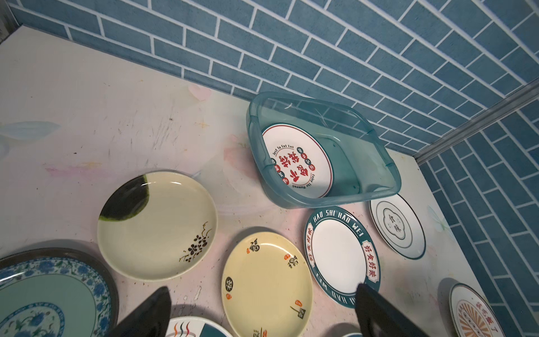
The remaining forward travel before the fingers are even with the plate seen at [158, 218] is 6.6 inches.
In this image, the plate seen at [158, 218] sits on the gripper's left.
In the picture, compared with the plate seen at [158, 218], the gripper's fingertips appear lower.
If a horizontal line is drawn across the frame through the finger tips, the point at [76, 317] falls below it.
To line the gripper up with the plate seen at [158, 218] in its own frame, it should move 6.2 inches to the left and 3.4 inches down.
